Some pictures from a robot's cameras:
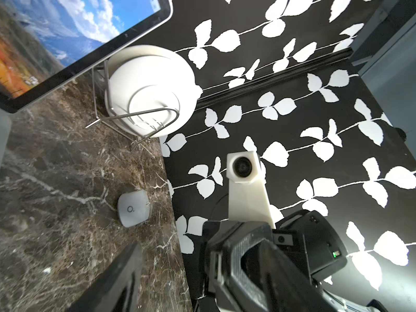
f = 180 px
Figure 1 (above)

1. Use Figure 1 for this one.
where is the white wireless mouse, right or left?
left
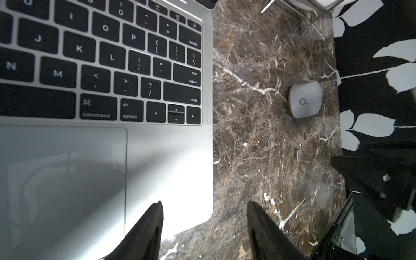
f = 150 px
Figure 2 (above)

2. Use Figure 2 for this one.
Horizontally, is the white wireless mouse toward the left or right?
right
